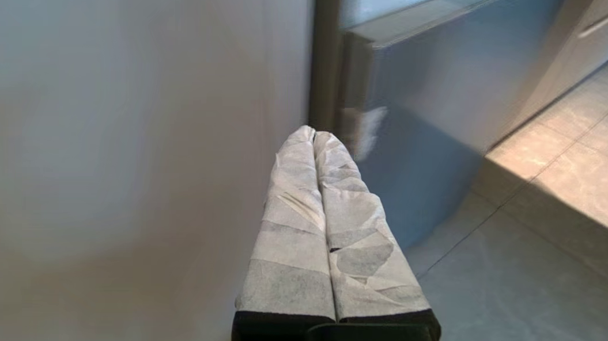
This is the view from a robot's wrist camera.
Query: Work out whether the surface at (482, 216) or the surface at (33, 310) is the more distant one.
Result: the surface at (482, 216)
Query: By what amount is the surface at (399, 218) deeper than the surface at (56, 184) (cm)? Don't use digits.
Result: fifty-two centimetres
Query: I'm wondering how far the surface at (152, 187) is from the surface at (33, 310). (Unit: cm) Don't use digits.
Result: twenty-one centimetres
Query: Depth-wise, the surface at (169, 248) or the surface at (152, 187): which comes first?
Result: the surface at (152, 187)
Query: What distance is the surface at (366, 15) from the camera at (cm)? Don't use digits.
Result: fifty-one centimetres
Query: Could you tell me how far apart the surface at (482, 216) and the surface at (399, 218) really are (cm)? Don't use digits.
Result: fifty-three centimetres
